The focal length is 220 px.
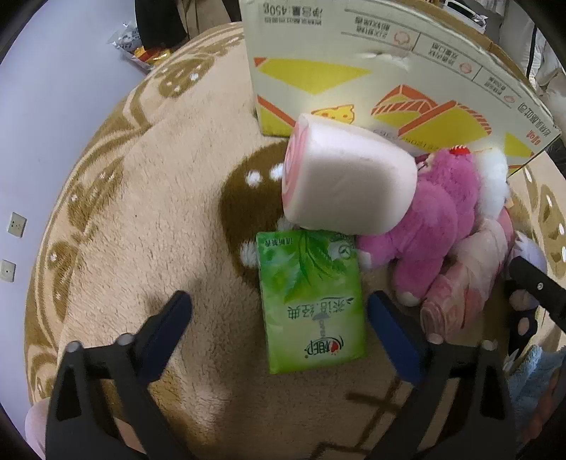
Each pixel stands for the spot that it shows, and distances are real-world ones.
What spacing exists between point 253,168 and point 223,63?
179 millimetres

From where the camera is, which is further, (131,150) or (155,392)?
(131,150)

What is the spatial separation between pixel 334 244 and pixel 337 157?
0.05 m

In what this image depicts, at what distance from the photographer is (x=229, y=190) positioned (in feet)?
0.48

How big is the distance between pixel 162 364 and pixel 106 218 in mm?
146

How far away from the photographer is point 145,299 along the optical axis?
127 mm

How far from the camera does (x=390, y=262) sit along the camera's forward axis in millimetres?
129

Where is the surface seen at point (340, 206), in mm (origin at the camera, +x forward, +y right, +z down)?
(82, 23, -9)

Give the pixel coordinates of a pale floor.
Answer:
(42, 117)

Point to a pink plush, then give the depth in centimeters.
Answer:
(435, 226), 9.7 centimeters

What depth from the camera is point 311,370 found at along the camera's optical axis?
114 millimetres

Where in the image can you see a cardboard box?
(353, 71)

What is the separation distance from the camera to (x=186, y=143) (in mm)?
160

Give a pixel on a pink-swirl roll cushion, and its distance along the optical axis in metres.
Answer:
(347, 184), 0.076 metres

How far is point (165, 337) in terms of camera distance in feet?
0.25

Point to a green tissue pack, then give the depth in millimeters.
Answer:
(311, 301), 101 millimeters

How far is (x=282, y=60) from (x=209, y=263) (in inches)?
4.95

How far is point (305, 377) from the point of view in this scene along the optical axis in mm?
113

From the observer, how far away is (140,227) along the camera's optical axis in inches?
5.62

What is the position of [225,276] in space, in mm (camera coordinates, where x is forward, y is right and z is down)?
(130, -34, 28)

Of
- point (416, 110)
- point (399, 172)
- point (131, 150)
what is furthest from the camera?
point (131, 150)

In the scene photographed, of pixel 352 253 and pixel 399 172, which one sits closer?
pixel 399 172
